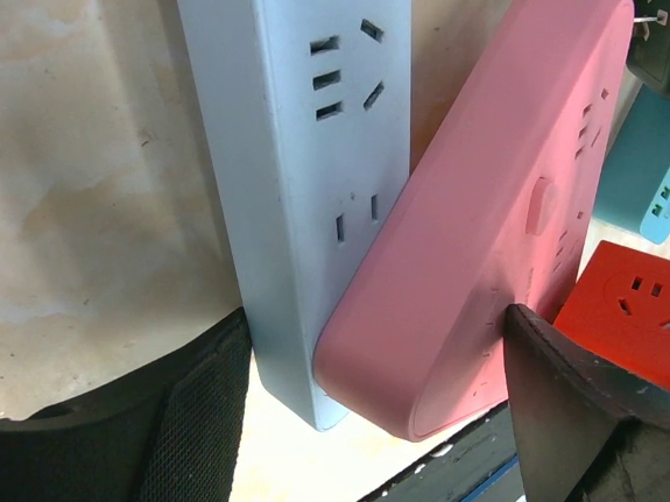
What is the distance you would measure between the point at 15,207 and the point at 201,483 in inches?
2.72

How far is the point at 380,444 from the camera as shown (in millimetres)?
235

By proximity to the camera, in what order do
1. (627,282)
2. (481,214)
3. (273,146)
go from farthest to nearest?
(627,282) > (481,214) > (273,146)

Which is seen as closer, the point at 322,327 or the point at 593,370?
the point at 593,370

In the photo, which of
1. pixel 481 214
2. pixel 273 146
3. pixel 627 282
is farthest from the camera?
pixel 627 282

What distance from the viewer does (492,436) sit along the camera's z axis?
0.998 ft

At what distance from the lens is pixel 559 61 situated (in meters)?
0.130

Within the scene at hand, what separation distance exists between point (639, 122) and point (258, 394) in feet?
0.732

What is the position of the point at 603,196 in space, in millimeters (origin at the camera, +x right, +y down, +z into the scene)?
(139, -28, 249)

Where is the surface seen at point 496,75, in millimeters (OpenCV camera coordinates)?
(45, -49, 135)

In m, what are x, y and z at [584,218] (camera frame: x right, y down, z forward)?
(0.088, -0.011, 0.170)

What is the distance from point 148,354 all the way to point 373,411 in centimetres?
6.8

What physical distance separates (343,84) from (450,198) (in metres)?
0.041

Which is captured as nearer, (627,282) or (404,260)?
(404,260)

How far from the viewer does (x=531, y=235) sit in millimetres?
135

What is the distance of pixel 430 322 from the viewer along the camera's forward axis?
0.112 metres

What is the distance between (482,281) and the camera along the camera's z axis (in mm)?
116

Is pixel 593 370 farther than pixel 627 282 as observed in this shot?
No

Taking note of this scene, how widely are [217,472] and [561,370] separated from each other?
0.076 meters

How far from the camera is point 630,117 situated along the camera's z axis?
9.60 inches

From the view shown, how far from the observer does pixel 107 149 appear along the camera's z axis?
11.7cm

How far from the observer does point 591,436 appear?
8.2cm

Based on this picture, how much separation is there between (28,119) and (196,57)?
37 millimetres
